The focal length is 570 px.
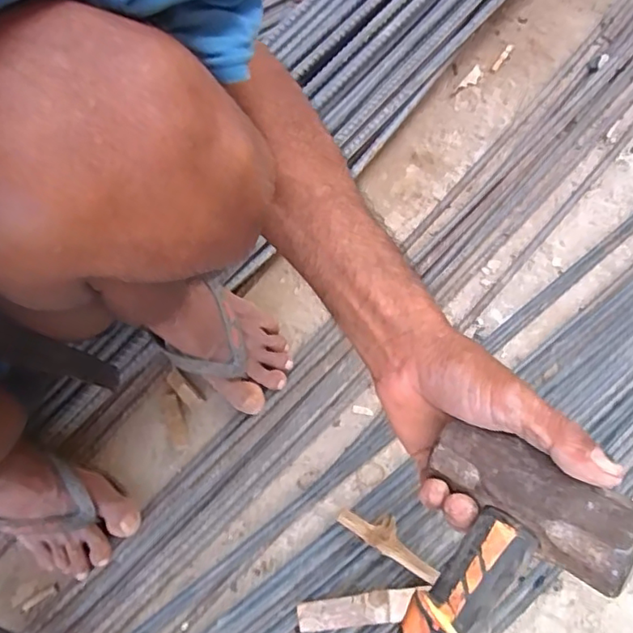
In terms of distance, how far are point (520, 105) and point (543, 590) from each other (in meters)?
0.582

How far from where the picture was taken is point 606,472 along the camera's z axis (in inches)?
10.67

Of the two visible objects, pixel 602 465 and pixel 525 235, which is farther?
pixel 525 235

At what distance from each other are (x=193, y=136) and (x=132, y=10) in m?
0.055

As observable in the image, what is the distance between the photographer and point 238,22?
0.889 ft

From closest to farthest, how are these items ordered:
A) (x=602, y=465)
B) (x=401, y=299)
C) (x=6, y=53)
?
(x=6, y=53), (x=602, y=465), (x=401, y=299)

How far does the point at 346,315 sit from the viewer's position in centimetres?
36.0

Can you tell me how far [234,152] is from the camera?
21.7 cm

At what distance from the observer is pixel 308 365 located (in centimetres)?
65.6

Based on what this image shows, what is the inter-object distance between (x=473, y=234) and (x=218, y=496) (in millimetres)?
414

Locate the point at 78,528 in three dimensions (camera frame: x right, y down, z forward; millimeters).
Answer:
(-244, 219, 595)

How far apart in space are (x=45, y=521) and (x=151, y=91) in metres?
0.533

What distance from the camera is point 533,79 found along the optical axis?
0.751 m

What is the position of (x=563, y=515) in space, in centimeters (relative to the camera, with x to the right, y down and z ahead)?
(12.1, 9.7, 27.5)

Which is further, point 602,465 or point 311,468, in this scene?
point 311,468

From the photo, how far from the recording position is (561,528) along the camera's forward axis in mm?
273

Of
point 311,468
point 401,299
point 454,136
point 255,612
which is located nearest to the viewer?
point 401,299

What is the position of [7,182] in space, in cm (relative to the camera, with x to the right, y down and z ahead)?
(-9.6, -4.2, 18.0)

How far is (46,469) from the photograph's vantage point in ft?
1.884

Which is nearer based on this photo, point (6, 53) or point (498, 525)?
point (6, 53)

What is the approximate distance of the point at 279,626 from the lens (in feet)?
1.855

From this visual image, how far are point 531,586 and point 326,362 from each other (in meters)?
0.309

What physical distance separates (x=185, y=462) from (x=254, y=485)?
0.089m
